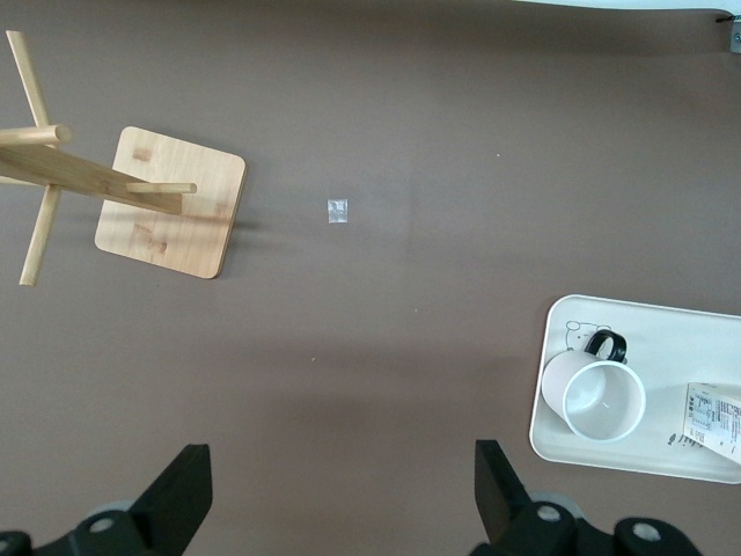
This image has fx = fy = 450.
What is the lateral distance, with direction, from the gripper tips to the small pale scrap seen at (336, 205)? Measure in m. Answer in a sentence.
Measured left/right from the fingertips, the small pale scrap seen at (336, 205) sits 0.039 m left.
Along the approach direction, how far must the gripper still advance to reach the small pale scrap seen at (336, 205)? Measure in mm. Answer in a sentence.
The forward offset of the small pale scrap seen at (336, 205) from the gripper's fingertips along the approach axis is 421 mm.
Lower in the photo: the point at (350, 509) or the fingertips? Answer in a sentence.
The point at (350, 509) is lower in the photo.
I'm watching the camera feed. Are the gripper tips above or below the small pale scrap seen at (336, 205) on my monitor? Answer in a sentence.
In the image, the gripper tips are below the small pale scrap seen at (336, 205).
